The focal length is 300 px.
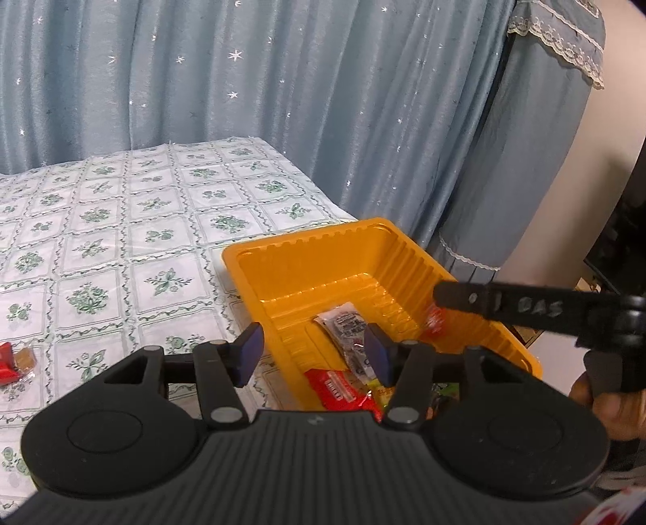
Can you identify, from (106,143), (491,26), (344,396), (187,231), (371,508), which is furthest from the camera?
(491,26)

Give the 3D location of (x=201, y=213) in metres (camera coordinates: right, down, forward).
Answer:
(-0.167, -0.063, 0.421)

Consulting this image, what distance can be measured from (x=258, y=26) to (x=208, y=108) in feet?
0.781

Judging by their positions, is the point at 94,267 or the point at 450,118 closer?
the point at 94,267

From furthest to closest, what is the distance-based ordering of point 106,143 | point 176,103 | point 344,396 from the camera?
point 176,103 → point 106,143 → point 344,396

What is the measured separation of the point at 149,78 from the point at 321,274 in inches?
23.08

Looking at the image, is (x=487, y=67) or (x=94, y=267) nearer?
(x=94, y=267)

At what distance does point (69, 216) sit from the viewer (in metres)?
0.351

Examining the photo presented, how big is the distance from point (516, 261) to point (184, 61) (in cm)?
160.4

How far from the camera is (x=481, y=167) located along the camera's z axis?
3.357ft

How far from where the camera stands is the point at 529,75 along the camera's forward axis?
0.715 metres

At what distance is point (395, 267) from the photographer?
0.357 m

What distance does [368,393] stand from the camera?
23.2 centimetres

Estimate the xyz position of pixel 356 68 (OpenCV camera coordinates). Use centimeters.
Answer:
(11.9, -54.1, 74.7)

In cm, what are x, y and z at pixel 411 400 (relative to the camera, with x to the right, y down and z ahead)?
(2.4, 3.6, 6.6)

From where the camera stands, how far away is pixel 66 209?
0.363 meters

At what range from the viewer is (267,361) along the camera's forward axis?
26.5 centimetres

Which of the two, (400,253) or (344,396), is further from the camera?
(400,253)

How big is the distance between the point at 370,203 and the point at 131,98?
1000mm

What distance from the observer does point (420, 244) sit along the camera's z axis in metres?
1.375

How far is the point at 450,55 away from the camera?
2.854 ft

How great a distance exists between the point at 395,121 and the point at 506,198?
52.6 centimetres

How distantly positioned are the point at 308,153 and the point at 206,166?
17.98 inches
